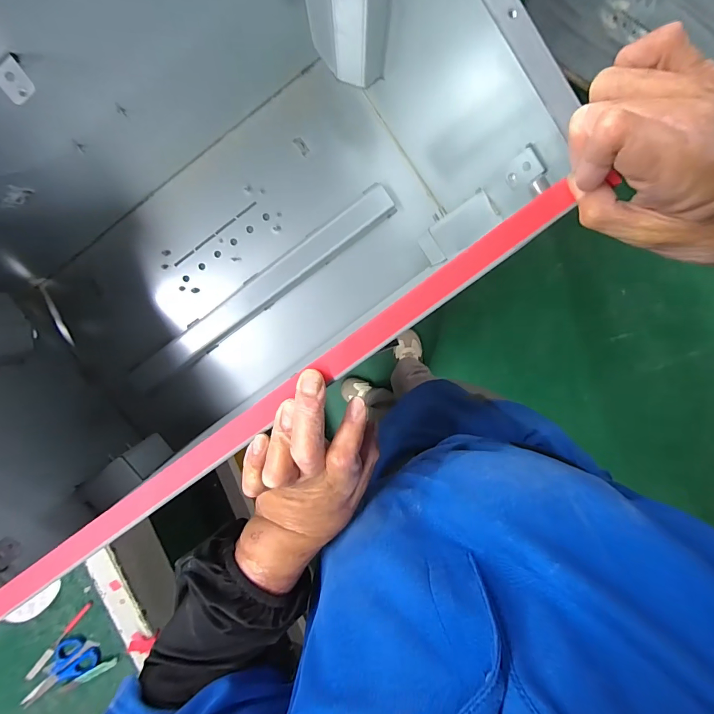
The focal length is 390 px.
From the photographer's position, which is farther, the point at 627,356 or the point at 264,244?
the point at 627,356

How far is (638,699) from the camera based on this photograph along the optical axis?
0.508ft

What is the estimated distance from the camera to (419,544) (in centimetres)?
25.9

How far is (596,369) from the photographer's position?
125.1 cm

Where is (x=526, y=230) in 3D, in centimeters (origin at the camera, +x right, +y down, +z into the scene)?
(9.9, -7.4, 22.7)

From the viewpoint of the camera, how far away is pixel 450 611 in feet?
0.687

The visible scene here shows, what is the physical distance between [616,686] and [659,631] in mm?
31

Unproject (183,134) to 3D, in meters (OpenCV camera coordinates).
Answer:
(-0.206, -0.264, 0.461)

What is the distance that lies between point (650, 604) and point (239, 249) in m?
0.526

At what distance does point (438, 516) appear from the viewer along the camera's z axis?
27.4cm

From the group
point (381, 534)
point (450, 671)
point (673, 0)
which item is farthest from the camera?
point (673, 0)

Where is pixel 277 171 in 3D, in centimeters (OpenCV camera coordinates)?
(-10.6, -24.8, 51.8)

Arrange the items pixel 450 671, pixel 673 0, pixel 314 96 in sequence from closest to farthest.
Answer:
1. pixel 450 671
2. pixel 314 96
3. pixel 673 0

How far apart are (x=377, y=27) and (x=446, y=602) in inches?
17.44

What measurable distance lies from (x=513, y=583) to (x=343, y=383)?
1.042 meters

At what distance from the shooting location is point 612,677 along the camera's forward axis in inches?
6.42

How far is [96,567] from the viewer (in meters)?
0.564

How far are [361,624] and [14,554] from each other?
29.6 cm

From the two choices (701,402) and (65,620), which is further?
(701,402)

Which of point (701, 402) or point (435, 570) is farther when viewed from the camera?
point (701, 402)

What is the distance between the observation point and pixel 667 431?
127.1cm

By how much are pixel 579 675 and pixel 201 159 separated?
0.599 metres

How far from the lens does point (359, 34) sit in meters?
0.339
